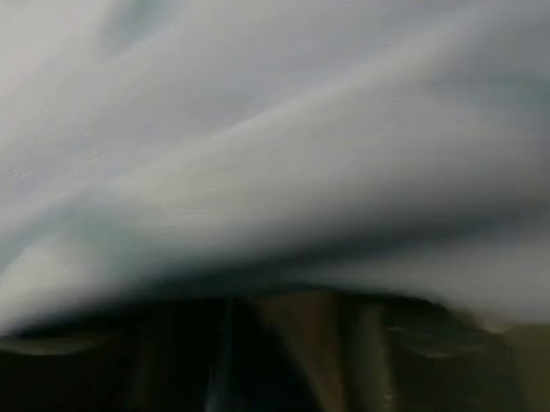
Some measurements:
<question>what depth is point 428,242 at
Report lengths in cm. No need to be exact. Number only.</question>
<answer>11</answer>
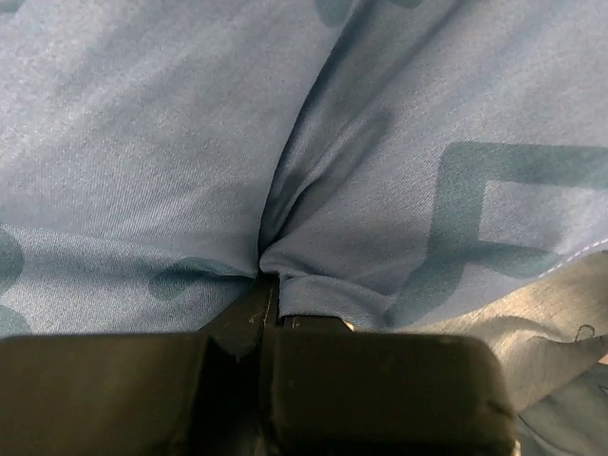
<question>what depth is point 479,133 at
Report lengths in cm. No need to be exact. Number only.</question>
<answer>12</answer>
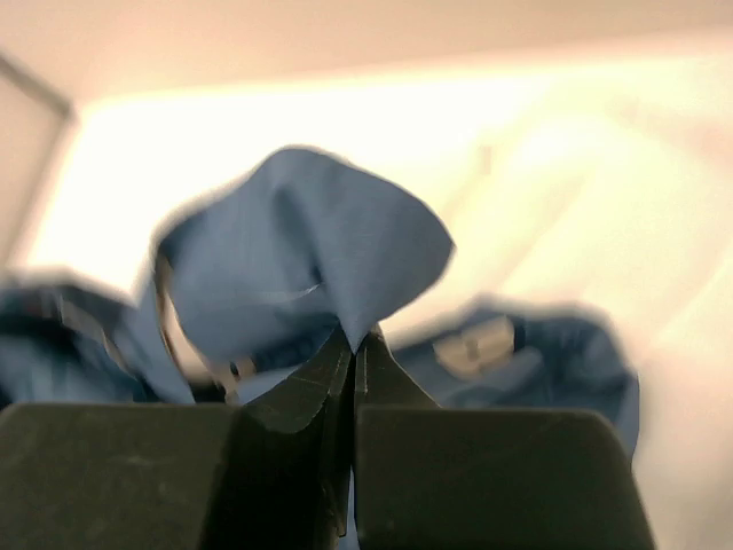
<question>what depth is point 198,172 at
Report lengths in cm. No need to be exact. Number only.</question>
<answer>70</answer>
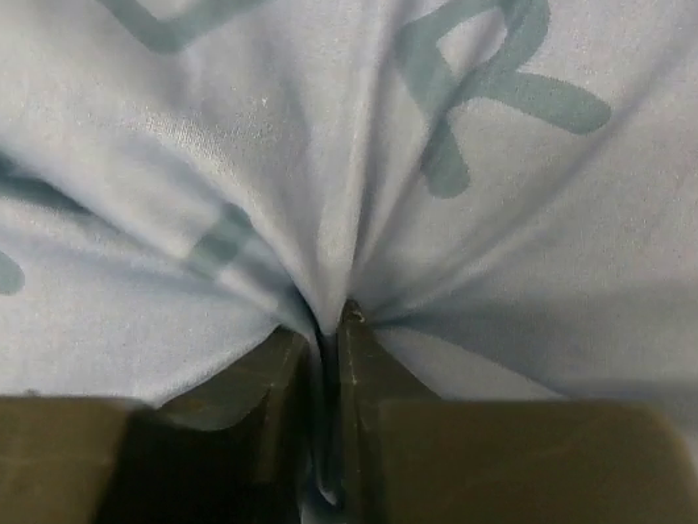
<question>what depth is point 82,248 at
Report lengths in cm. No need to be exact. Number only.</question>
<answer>14</answer>
